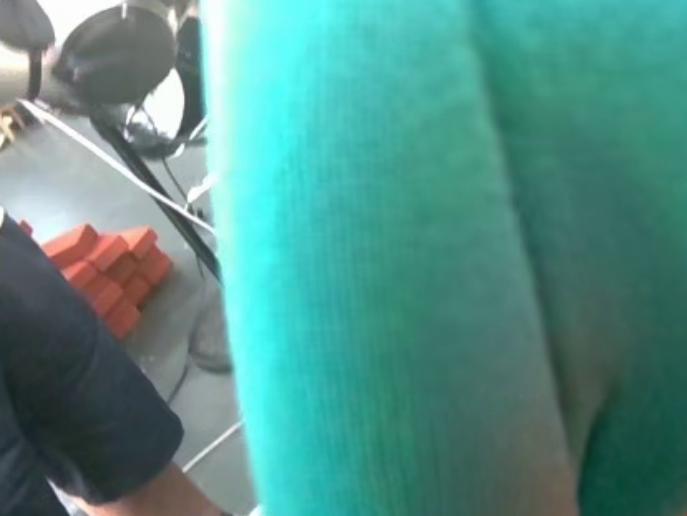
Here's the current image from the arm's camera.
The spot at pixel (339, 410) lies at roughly 2 inches from the camera.
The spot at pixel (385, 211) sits 2 inches from the camera.
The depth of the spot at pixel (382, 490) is 2 inches.
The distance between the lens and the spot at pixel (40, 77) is 14 inches.
